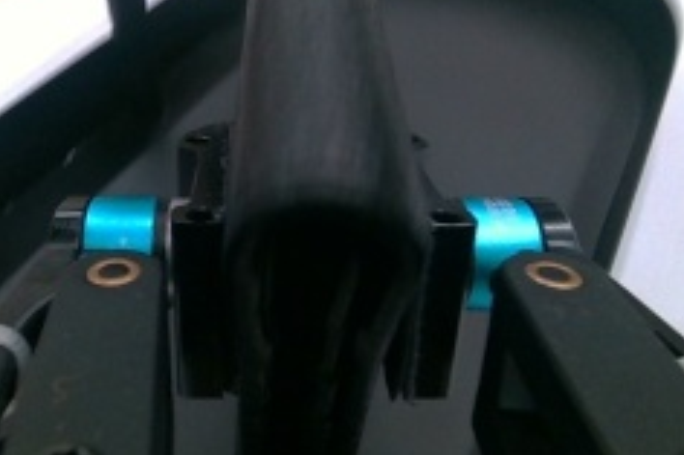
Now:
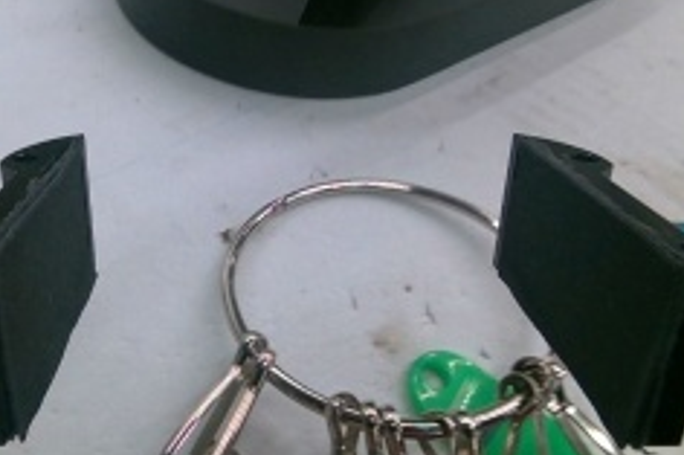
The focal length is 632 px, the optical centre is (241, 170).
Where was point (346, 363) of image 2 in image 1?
out of view
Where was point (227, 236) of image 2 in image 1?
out of view
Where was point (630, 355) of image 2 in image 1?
on the gripper
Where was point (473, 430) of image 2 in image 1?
out of view
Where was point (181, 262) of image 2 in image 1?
out of view
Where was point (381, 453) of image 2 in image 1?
out of view
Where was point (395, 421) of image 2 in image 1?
out of view
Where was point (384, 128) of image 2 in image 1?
out of view
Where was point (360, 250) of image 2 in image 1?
out of view
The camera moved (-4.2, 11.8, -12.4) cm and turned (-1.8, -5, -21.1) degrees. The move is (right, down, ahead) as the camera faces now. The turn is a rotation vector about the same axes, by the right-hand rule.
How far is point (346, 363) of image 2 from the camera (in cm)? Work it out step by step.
In image 1: out of view, so can't triangulate
Estimated depth ≈ 15.7 cm
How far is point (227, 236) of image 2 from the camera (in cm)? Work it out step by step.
In image 1: out of view, so can't triangulate
Estimated depth ≈ 18.1 cm
